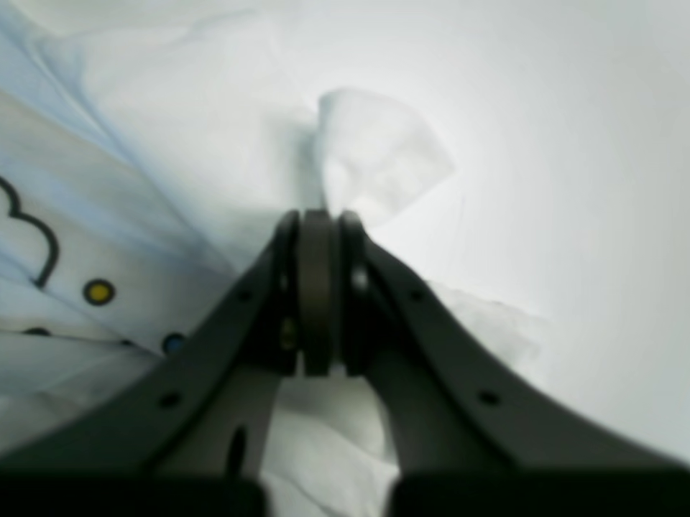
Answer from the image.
distance from camera to pixel x=669, y=138 (cm): 17.3
pixel x=577, y=44 distance from lens (cm): 15.8
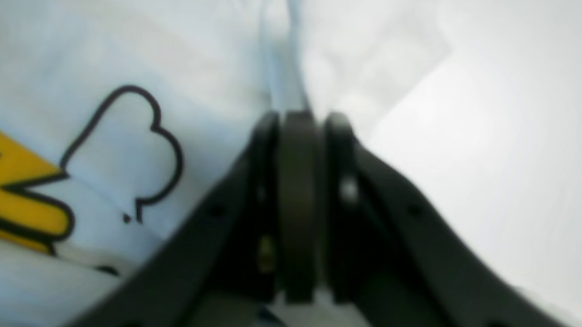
distance from camera to pixel x=462, y=7 (cm): 14.8
pixel x=209, y=109 distance from lens (cm): 15.5
